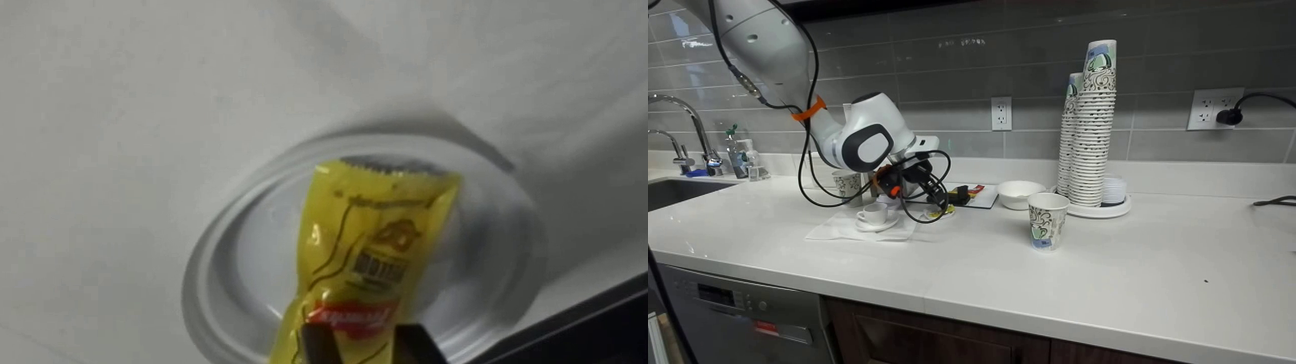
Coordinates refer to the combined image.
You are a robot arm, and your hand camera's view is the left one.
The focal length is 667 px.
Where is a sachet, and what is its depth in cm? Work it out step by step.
Pixel: (376, 252)
Opposite edges: (296, 264), (415, 293)
Size in pixels = √((415 - 296)² + (293 - 264)²) = 122 px
Real size ≈ 3.3 cm
Depth = focal length × real size / size in pixels = 667 × 3.3 / 122 = 18.0 cm
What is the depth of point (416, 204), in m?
0.16
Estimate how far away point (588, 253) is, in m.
0.19
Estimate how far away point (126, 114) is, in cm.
14.6
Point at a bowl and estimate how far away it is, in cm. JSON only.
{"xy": [256, 256], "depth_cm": 18.1}
